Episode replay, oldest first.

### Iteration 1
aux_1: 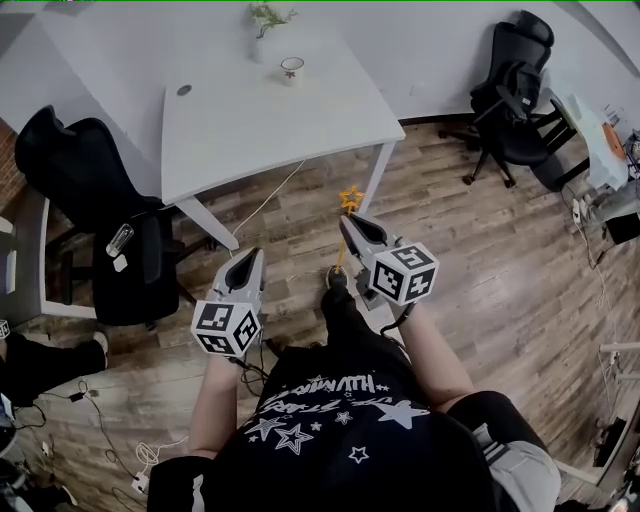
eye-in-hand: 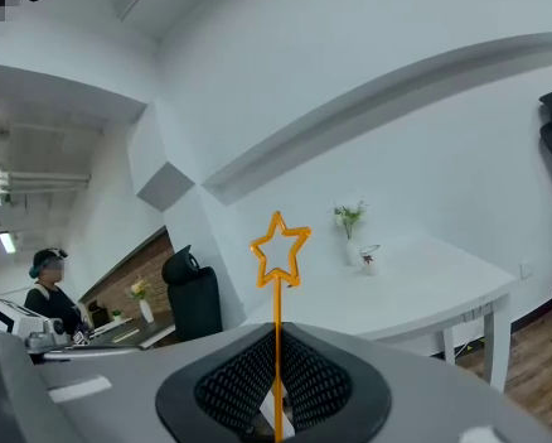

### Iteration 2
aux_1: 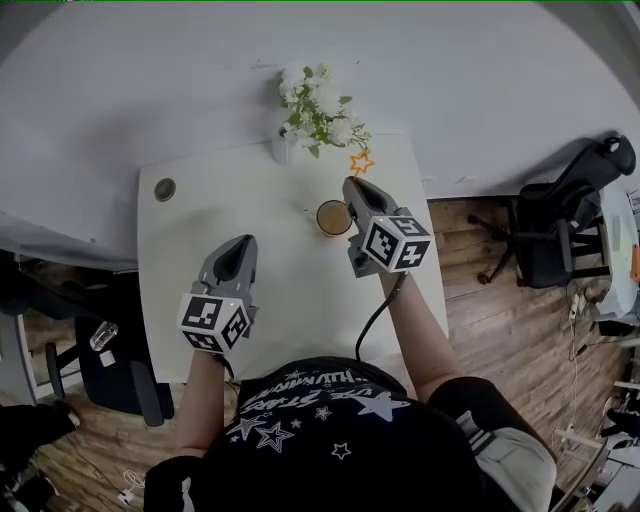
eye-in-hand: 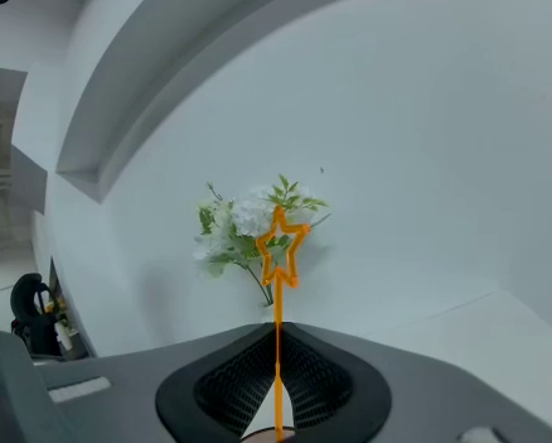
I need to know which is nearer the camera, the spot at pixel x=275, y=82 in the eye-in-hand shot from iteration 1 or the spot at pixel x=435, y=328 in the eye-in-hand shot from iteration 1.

spot at pixel x=435, y=328 in the eye-in-hand shot from iteration 1

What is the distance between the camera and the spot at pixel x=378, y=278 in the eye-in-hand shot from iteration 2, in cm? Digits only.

26.4

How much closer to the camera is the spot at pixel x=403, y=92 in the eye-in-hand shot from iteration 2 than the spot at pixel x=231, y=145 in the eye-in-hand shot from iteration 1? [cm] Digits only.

74.9

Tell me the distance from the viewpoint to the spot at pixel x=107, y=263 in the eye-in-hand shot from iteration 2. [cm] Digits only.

53.8

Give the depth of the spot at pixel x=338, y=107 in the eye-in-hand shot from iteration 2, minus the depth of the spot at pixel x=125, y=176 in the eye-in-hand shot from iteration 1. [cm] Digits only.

-130.0

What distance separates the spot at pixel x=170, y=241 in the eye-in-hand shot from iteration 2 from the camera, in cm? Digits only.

42.8

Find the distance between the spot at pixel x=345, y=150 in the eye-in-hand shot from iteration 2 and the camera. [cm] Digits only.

26.4

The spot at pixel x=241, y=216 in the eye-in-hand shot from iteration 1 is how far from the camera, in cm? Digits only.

115.9

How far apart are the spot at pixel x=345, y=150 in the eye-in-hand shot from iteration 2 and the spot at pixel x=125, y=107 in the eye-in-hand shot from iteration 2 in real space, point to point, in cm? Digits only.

61.3

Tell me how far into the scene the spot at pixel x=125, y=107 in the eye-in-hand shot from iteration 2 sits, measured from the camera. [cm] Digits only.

42.9

